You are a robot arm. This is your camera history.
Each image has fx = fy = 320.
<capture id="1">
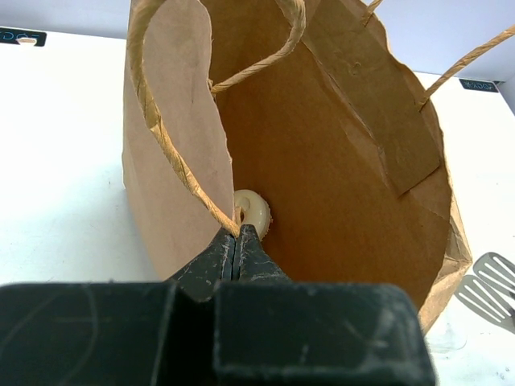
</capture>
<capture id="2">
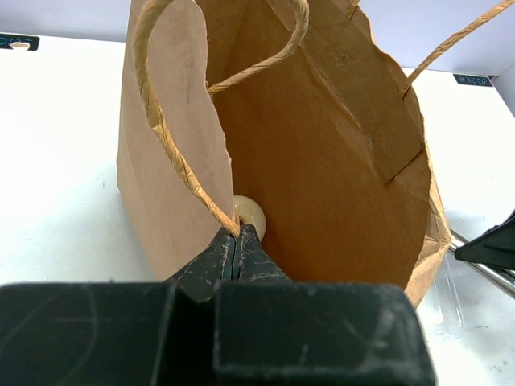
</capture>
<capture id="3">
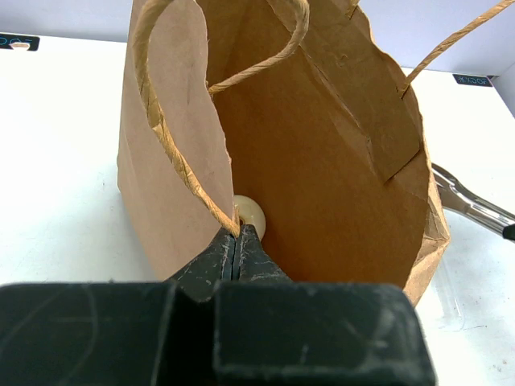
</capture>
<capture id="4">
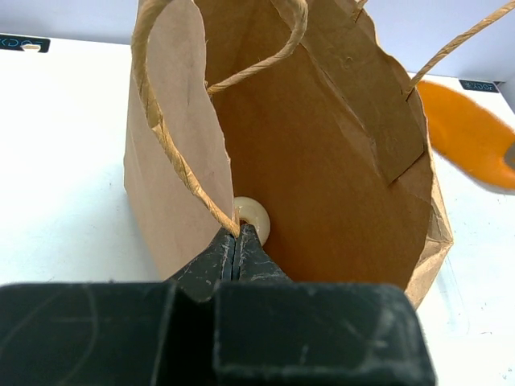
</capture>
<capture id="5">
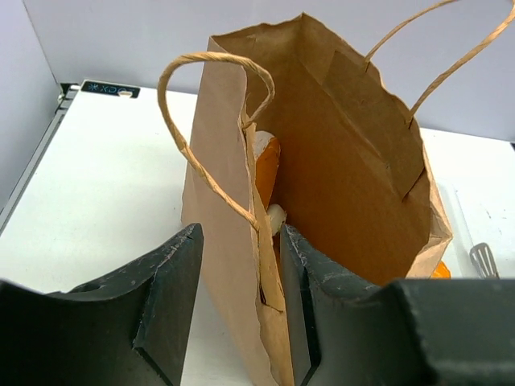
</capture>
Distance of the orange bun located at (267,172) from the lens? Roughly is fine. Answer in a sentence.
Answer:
The range from the camera to the orange bun located at (267,172) is 16 in.
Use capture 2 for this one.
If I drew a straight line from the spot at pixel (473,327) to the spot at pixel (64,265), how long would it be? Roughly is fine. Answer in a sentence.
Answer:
The estimated distance from the spot at pixel (64,265) to the spot at pixel (473,327) is 22 in.
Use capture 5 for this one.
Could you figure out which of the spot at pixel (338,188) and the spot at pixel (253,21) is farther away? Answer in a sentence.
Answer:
Of the pair the spot at pixel (338,188) and the spot at pixel (253,21), the one farther out is the spot at pixel (253,21).
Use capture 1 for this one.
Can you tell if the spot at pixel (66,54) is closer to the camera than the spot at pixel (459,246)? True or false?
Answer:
false
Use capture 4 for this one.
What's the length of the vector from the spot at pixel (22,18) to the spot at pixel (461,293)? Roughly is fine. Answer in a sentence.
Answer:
The segment joining the spot at pixel (22,18) and the spot at pixel (461,293) has a length of 32 in.
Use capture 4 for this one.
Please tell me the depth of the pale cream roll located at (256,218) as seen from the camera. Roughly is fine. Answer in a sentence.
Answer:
The pale cream roll located at (256,218) has a depth from the camera of 14 in.
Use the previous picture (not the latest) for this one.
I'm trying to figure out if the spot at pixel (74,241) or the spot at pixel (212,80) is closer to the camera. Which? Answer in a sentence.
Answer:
In the comparison between the spot at pixel (74,241) and the spot at pixel (212,80), the closer to the camera is the spot at pixel (212,80).
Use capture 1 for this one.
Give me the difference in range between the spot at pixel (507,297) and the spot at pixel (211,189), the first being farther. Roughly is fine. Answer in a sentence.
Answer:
Measured from the camera, the spot at pixel (507,297) sits behind the spot at pixel (211,189) by 14 in.
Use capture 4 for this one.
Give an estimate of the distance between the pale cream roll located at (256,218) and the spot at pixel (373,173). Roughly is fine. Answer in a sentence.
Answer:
The pale cream roll located at (256,218) and the spot at pixel (373,173) are 7 in apart.
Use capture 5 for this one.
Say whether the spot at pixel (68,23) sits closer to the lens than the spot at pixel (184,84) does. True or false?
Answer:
true
